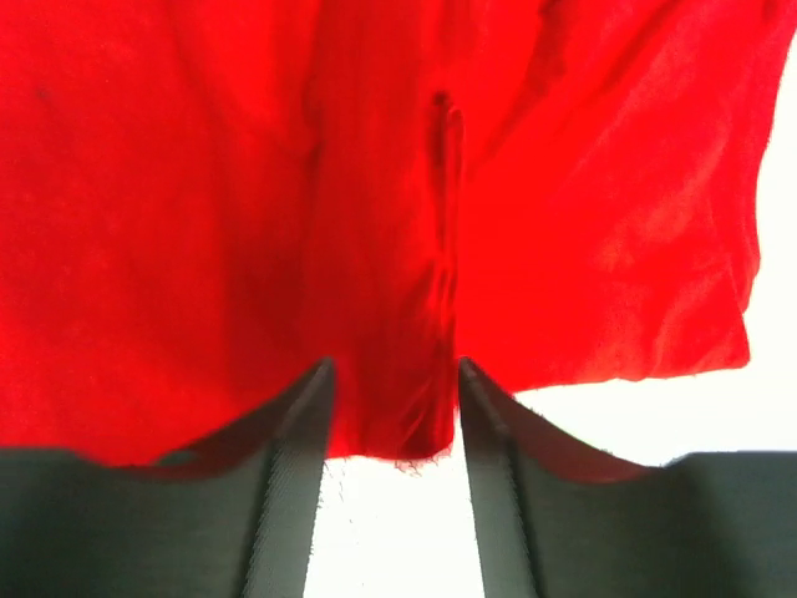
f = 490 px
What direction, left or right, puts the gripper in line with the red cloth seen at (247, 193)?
That's left.
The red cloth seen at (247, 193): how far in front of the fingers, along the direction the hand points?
Roughly 1.8in.
